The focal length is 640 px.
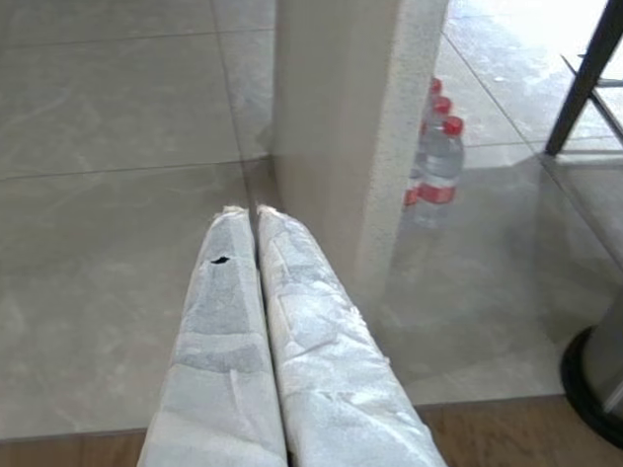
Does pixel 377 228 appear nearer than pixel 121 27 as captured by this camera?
Yes

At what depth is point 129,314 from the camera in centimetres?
100.6

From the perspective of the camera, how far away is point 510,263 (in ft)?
3.834

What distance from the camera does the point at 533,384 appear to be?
3.232 feet

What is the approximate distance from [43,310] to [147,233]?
9.60 inches

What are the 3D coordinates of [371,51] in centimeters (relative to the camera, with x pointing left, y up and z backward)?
(-5.1, 16.7, -61.9)

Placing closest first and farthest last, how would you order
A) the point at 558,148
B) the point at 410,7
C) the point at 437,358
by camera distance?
the point at 410,7, the point at 437,358, the point at 558,148

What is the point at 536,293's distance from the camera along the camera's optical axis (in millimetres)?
1122

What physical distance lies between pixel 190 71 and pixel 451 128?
2.514ft

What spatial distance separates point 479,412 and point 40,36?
1489 millimetres

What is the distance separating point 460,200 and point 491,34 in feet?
2.455

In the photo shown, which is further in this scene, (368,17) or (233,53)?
(233,53)

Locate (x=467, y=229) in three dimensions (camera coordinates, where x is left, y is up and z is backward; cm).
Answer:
(-27.1, 0.5, -122.6)

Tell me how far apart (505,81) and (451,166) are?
60.7 centimetres

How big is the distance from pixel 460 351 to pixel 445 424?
13.3 centimetres

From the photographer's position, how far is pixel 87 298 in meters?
1.022

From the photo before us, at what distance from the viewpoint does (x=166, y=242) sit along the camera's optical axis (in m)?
1.138

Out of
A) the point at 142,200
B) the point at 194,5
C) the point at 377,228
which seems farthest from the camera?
the point at 194,5

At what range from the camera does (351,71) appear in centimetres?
68.3

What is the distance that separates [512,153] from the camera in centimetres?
142.0

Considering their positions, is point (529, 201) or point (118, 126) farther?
point (118, 126)

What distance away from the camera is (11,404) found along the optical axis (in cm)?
85.7

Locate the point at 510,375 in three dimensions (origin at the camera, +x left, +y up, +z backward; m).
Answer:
(-0.283, -0.210, -0.993)
